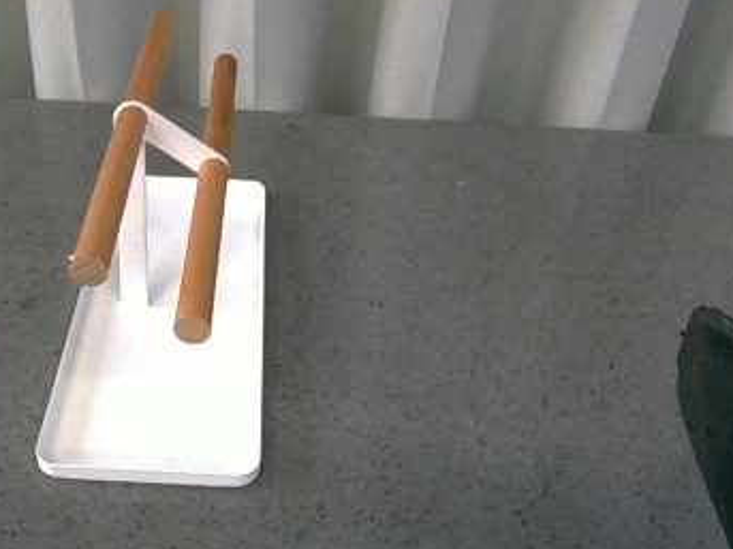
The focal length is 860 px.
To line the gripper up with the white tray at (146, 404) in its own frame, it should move 5.9 centimeters left and 25.8 centimeters down.
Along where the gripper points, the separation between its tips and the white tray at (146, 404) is 23.9 centimeters.
